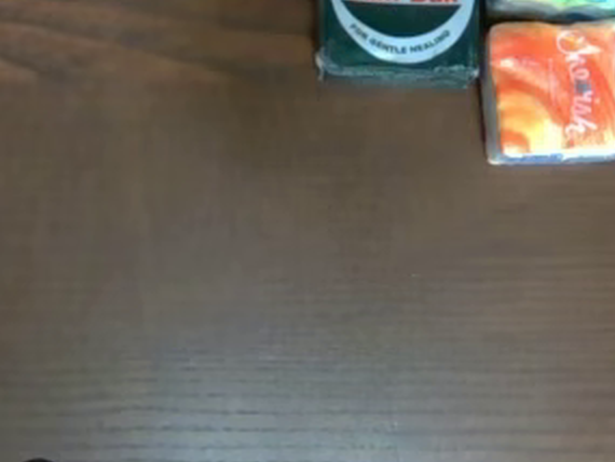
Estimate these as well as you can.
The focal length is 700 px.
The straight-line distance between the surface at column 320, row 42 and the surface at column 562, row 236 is 0.130 m.
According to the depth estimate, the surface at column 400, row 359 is 0.293 m from the camera.
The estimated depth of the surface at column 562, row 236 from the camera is 0.293 m.
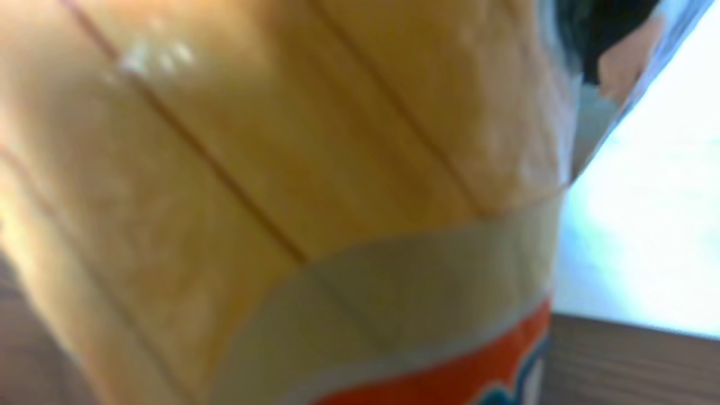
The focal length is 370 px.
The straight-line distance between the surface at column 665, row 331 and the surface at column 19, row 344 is 0.481 m.
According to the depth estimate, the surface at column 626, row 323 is 0.240 m from the camera.
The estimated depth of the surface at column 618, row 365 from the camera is 0.226 m.
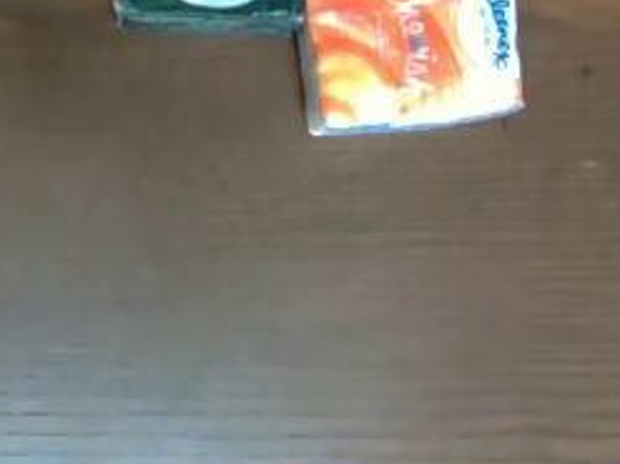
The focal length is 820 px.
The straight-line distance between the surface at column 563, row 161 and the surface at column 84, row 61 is 0.185 m.
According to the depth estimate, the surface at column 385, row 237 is 0.310 m from the camera.
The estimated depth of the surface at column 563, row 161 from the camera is 0.326 m.
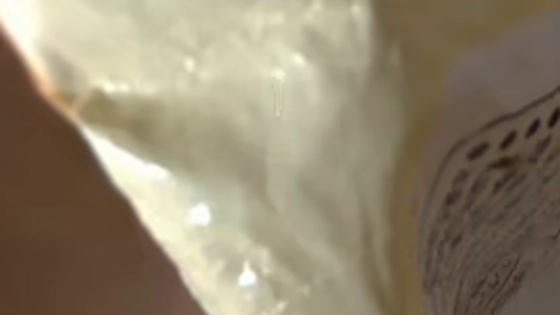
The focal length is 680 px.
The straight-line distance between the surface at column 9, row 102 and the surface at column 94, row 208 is 0.114 m.
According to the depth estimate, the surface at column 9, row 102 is 0.488 m from the camera.
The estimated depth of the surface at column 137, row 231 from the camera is 0.398 m.
